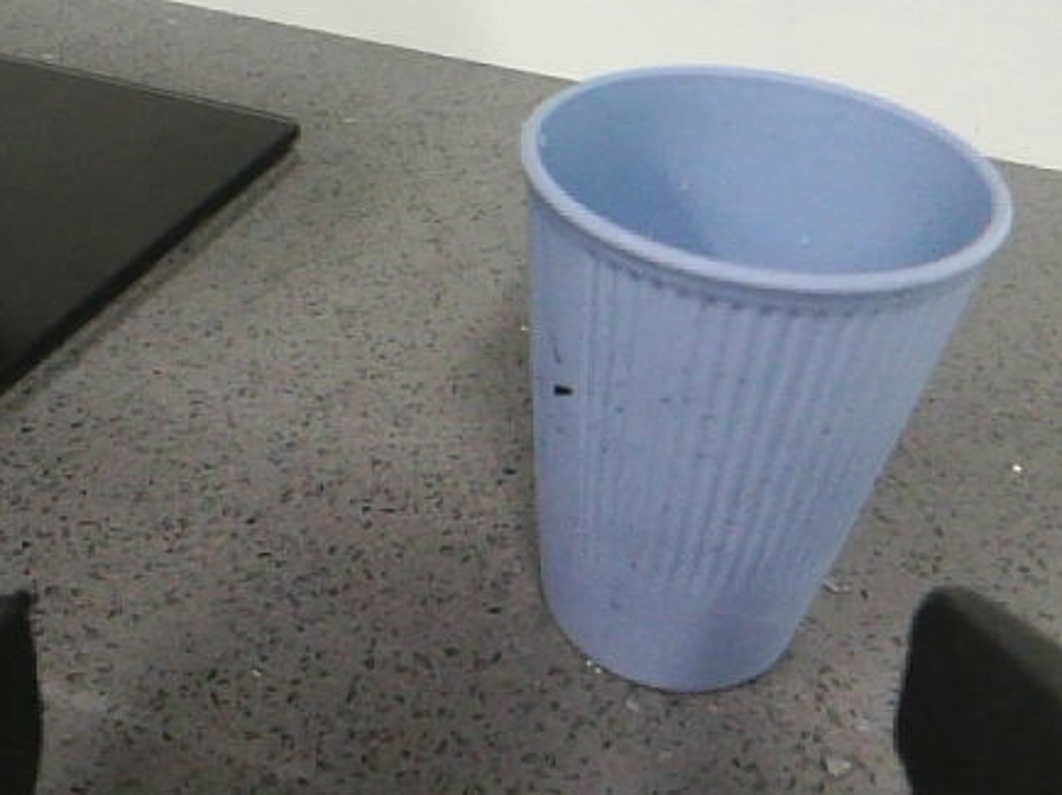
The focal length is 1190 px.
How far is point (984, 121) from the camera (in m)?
0.467
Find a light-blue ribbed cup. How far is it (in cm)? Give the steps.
Pixel: (762, 245)
Opposite edges: (761, 72), (786, 647)
Size in pixels = √((786 - 761)² + (647 - 72)²) = 576 px
Physical size ≈ 11.4 cm
Distance from the camera = focal length × physical size / size in pixels = 1190 × 11.4 / 576 = 23.6 cm
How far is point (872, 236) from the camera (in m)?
0.235
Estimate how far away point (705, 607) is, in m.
0.222
